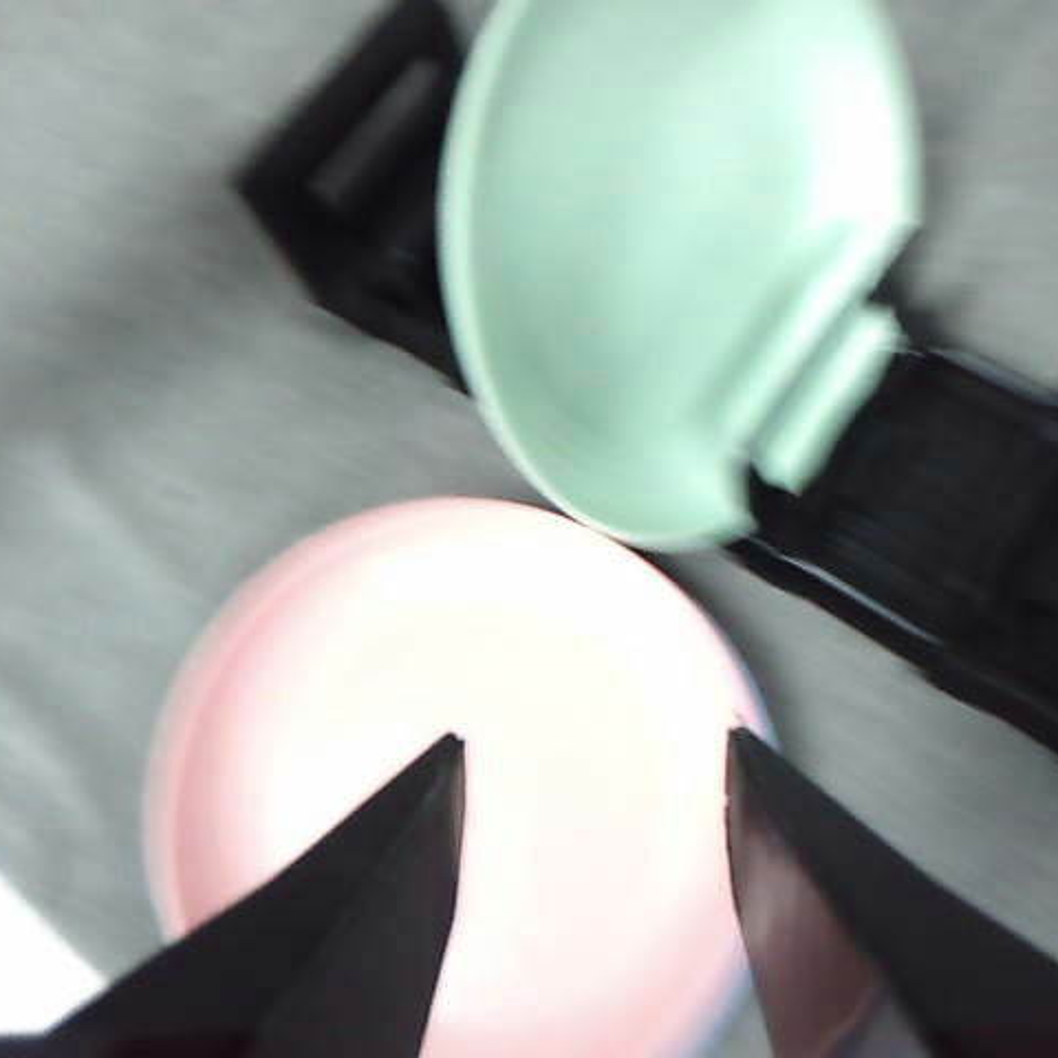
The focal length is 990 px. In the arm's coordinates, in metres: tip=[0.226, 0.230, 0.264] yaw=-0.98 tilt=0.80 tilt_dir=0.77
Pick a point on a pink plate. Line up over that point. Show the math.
Pink plate: pixel (488, 622)
Spot straight below the gripper: (711, 888)
Gap right in the picture ~ -0.080 m
Gap up in the picture ~ 0.095 m
Picture right, in the arm's axes = (cos(yaw), sin(yaw)) = (cos(-0.98), sin(-0.98)) = (0.557, -0.830)
Picture up, in the arm's axes = (-sin(yaw), cos(yaw)) = (0.830, 0.557)
Move = gap right * picture right + gap up * picture up = -0.080 * (0.557, -0.830) + 0.095 * (0.830, 0.557) = (0.034, 0.119) m
Target = tip + move = (0.226, 0.230) + (0.034, 0.119) = (0.260, 0.349) m
Distance to move = sqrt(0.034**2 + 0.119**2) = 0.124 m
Lined up before moving (within 0.02 m)? 0.124 >= 0.02, so no
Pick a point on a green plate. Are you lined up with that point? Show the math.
Green plate: pixel (677, 177)
Spot straight below the gripper: (711, 888)
Gap right in the picture ~ 0.004 m
Gap up in the picture ~ 0.214 m
Picture right, in the arm's axes = (cos(yaw), sin(yaw)) = (cos(-0.98), sin(-0.98)) = (0.557, -0.830)
Picture up, in the arm's axes = (-sin(yaw), cos(yaw)) = (0.830, 0.557)
Move = gap right * picture right + gap up * picture up = 0.004 * (0.557, -0.830) + 0.214 * (0.830, 0.557) = (0.180, 0.116) m
Target = tip + move = (0.226, 0.230) + (0.180, 0.116) = (0.406, 0.346) m
Distance to move = sqrt(0.180**2 + 0.116**2) = 0.214 m
Lined up (within 0.02 m)? 0.214 >= 0.02, so no
